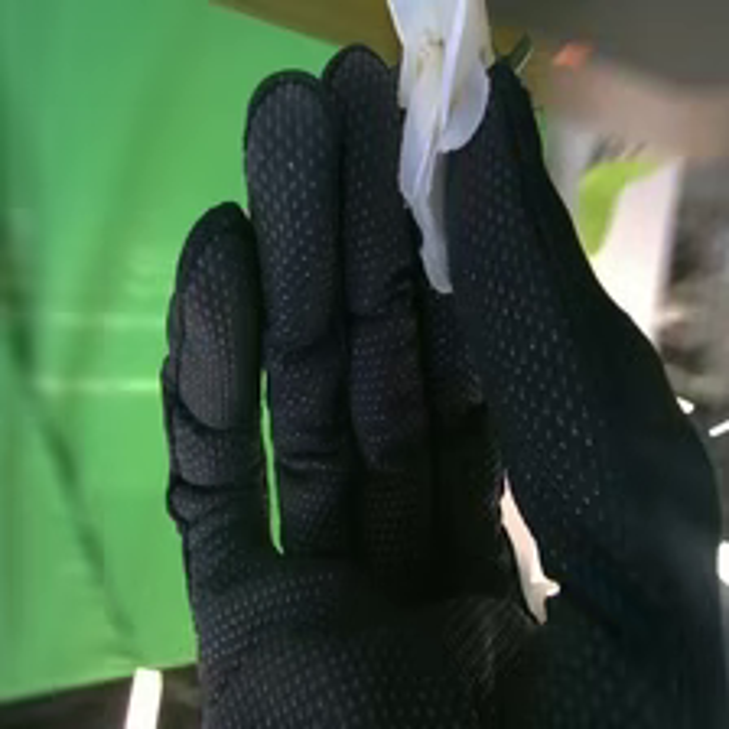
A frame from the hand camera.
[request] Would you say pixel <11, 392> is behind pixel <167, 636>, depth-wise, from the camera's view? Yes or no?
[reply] No
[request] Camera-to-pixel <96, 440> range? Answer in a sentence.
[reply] The camera is 1074 mm from pixel <96, 440>.
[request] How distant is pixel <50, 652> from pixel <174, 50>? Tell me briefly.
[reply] 1074 mm or so.
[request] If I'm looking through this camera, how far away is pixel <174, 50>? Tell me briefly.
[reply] Approximately 1021 mm.
